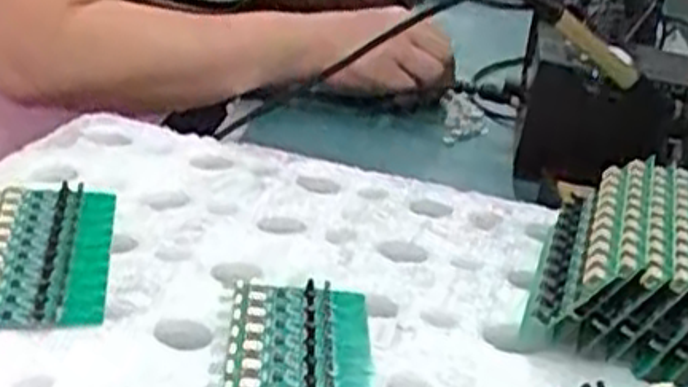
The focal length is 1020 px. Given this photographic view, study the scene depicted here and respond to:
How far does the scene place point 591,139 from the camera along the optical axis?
0.82 meters

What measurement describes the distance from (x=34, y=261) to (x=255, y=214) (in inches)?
5.20

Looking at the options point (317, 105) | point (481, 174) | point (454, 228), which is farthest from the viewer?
point (317, 105)

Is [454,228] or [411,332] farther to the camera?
[454,228]

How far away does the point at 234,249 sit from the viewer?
54.2cm

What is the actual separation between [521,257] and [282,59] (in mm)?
376

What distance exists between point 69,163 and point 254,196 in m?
0.11

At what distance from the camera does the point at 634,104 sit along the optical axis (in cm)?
71.2

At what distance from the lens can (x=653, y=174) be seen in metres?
0.55

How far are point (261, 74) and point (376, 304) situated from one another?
42.6 centimetres

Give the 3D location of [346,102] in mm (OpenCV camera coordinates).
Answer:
(2, -76, 855)

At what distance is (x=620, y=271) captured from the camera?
456 millimetres

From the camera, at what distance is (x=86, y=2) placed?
0.84 m

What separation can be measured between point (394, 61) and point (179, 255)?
1.221 ft

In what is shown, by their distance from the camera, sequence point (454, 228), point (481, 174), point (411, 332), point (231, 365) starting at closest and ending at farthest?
point (231, 365) < point (411, 332) < point (454, 228) < point (481, 174)

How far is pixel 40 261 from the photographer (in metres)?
0.50

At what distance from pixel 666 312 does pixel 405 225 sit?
7.20 inches

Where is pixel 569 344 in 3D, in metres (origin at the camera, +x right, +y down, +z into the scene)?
(0.105, 0.071, 0.472)

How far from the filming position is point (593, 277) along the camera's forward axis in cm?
45.6

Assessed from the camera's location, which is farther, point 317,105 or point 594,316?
point 317,105

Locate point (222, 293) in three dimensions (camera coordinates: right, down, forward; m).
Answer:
(-0.059, 0.049, 0.501)

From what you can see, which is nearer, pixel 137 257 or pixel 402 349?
pixel 402 349

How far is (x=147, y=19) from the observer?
881 mm
